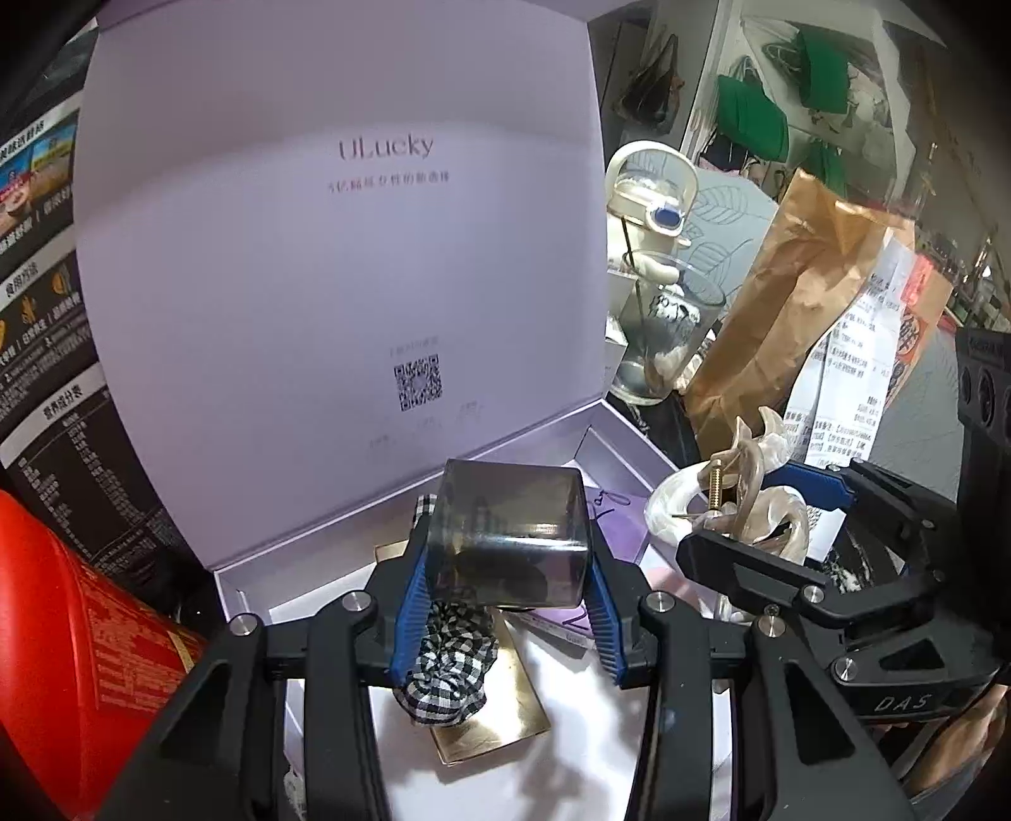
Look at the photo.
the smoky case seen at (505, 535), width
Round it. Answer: The real width of the smoky case seen at (505, 535) is roughly 4 cm.
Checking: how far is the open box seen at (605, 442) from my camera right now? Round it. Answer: The open box seen at (605, 442) appears at a camera distance of 23 cm.
